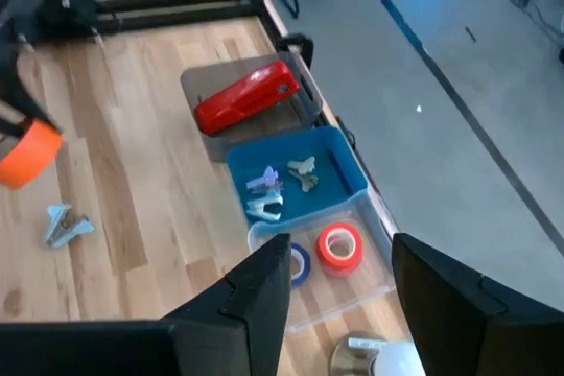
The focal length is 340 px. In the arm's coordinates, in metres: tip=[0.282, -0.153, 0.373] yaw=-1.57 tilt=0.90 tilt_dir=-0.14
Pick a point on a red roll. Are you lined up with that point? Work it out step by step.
Red roll: at (339, 248)
Spot straight below the gripper: (273, 348)
Gap right in the picture ≈ 0.085 m
Gap up in the picture ≈ 0.129 m
Picture right, in the arm's axes = (cos(yaw), sin(yaw)) = (cos(-1.57), sin(-1.57)) = (0.001, -1.000)
Picture up, in the arm's axes = (-sin(yaw), cos(yaw)) = (1.000, 0.001)
Move = gap right × picture right + gap up × picture up = 0.085 × (0.001, -1.000) + 0.129 × (1.000, 0.001) = (0.129, -0.085) m
New position = tip + move = (0.282, -0.153) + (0.129, -0.085) = (0.411, -0.238) m
Length of the move = √(0.129² + (-0.085)²) = 0.154 m
Lined up (within 0.02 m)? 0.154 ≥ 0.02, so no
